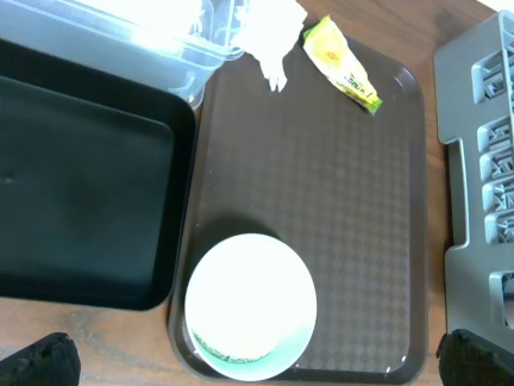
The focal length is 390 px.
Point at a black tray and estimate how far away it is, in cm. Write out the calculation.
Position in the image: (35, 150)
Endpoints: (12, 296), (36, 53)
Apparent size = √((36 - 12)² + (296 - 53)²) = 244 px
Actual size ≈ 18.9 cm
Distance = focal length · actual size / apparent size = 390 · 18.9 / 244 = 30.2 cm
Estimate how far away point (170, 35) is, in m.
0.278
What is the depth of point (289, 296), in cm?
35.7
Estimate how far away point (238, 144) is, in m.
0.397
